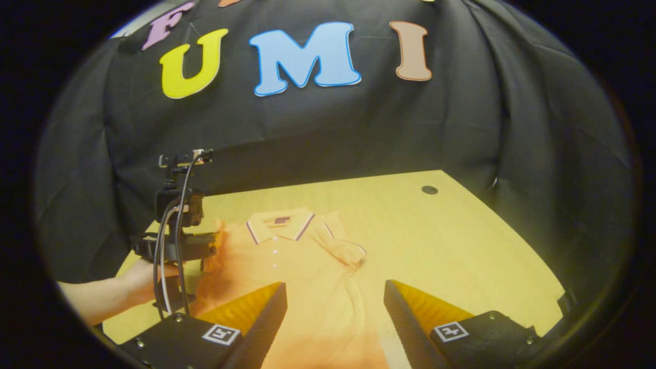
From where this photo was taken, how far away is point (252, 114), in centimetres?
57.5

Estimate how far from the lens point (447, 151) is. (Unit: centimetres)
65.9

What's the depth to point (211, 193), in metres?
0.665

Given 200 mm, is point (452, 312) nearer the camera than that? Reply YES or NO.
YES.

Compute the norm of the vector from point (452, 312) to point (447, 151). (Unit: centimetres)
73.6

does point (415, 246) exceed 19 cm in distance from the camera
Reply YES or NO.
YES.

